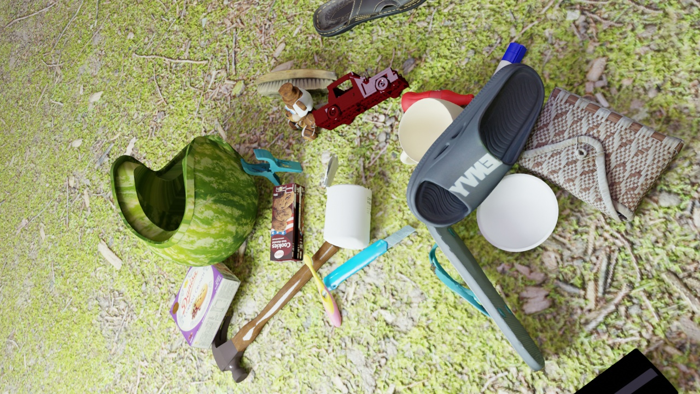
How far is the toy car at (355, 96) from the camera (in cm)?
88.9
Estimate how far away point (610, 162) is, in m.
0.655
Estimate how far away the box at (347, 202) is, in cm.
84.4
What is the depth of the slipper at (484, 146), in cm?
67.5
